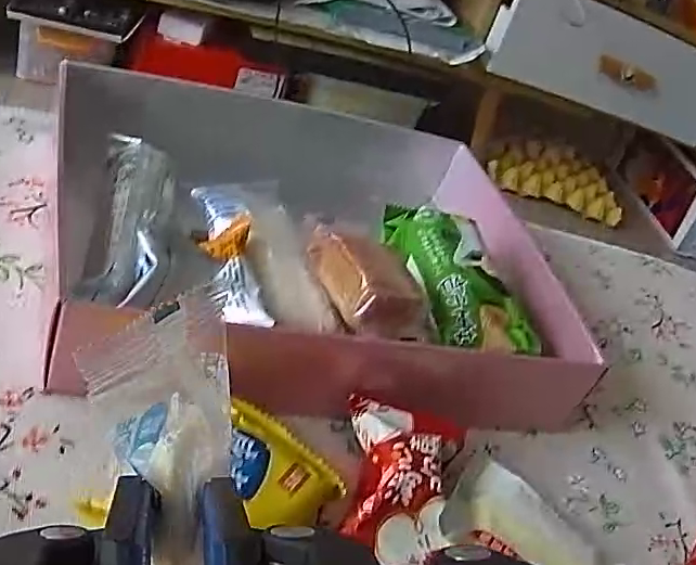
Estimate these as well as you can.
1. Which sits further from the lens, the spot at column 82, row 194 or the spot at column 621, row 53?
the spot at column 621, row 53
2. Check whether the distance from the camera to the spot at column 643, row 185 exceeds 300 centimeters. (yes/no)
no
3. For this image, is the spot at column 318, row 55 less than 200 centimeters away from the camera? (yes/no)
yes
4. Tell me which of the spot at column 28, row 214 and the spot at column 27, row 418 is more distant from the lens.
the spot at column 28, row 214
5. What depth does the camera see the spot at column 653, row 170 at?
157.5 centimeters
6. Distance between the spot at column 28, row 214 and the spot at column 82, row 194 please
4.0 centimeters
